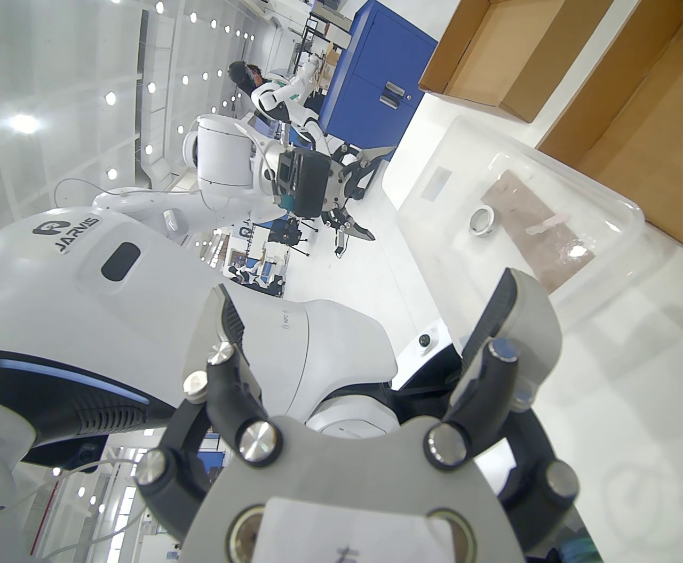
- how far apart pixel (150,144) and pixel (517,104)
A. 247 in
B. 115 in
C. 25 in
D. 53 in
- A. 247 in
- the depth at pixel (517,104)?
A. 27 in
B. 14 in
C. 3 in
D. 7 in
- B. 14 in
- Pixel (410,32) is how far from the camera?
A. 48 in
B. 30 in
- A. 48 in
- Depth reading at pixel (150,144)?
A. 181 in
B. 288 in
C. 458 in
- A. 181 in
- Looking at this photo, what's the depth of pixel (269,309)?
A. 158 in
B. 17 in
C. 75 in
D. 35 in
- B. 17 in
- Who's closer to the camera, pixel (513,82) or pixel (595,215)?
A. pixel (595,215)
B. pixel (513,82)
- A. pixel (595,215)
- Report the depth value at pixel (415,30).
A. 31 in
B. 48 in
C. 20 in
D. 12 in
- B. 48 in
